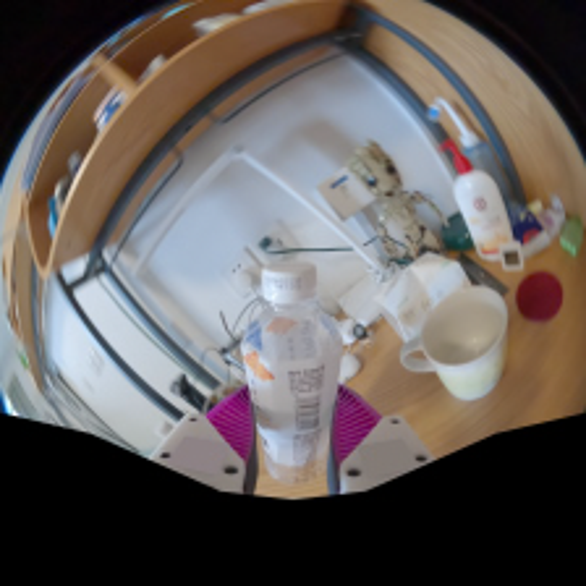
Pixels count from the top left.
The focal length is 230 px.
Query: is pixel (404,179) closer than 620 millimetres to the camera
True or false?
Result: True.
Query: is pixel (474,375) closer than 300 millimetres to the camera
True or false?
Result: True.
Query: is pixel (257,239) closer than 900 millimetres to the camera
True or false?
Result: True.
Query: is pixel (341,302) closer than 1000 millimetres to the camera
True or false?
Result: True.
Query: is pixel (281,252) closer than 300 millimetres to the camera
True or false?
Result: False.
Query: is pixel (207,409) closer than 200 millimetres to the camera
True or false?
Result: False.
